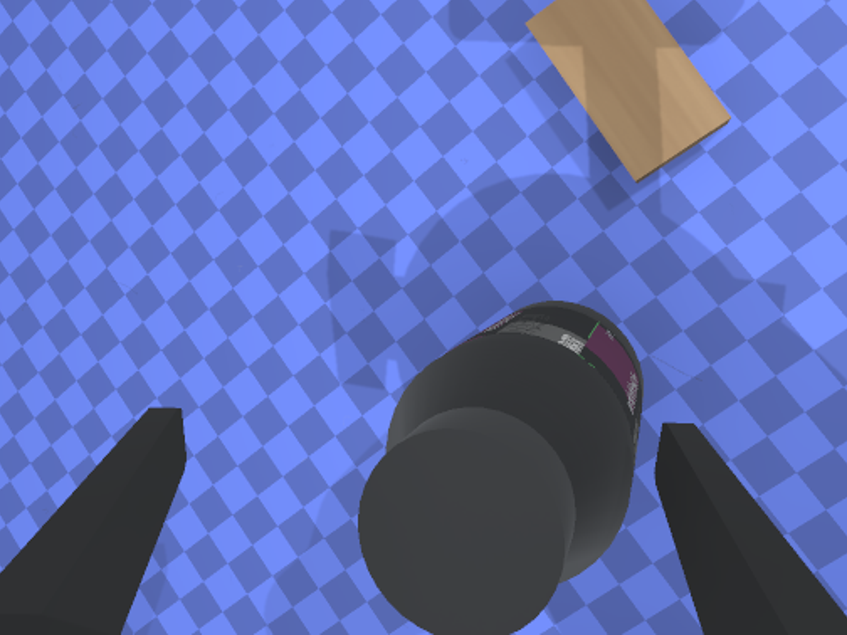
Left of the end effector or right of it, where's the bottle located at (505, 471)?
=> right
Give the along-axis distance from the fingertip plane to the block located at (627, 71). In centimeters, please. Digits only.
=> 8.8
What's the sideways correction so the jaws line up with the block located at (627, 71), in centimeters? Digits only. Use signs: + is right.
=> 4.9
